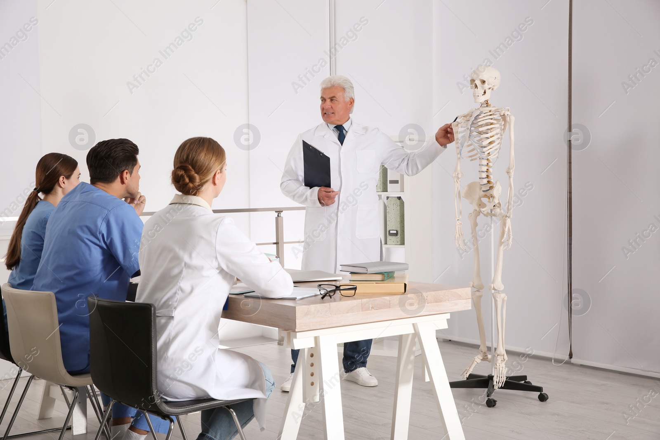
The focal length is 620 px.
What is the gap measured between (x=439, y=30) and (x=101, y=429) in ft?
12.8

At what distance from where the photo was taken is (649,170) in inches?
141

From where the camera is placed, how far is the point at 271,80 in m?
5.06

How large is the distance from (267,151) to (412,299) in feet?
10.9

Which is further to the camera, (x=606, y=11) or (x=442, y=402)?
(x=606, y=11)

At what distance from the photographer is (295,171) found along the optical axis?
3607 millimetres

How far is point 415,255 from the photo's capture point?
4434 mm

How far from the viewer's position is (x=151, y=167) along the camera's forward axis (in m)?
4.51

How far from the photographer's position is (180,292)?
1747 millimetres

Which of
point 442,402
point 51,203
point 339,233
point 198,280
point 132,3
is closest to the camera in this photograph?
point 198,280

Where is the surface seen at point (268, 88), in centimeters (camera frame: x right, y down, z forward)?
(-50, -107, 505)

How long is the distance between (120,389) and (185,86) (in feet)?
10.9

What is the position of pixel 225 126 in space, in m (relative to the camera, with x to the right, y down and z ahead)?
(-0.83, -0.74, 4.90)

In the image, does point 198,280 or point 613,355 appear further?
point 613,355

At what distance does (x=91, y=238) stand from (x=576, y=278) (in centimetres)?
298

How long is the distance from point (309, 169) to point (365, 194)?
349 mm

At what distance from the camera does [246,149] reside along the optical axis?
16.4ft

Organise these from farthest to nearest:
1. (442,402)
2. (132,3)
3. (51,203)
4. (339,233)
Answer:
(132,3) → (339,233) → (51,203) → (442,402)

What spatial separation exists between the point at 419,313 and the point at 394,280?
0.14 m

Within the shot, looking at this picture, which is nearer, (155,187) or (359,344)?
(359,344)

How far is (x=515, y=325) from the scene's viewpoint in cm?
435

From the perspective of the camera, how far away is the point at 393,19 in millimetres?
4910

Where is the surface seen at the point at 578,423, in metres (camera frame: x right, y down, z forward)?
(1.14, 0.93, 2.83)
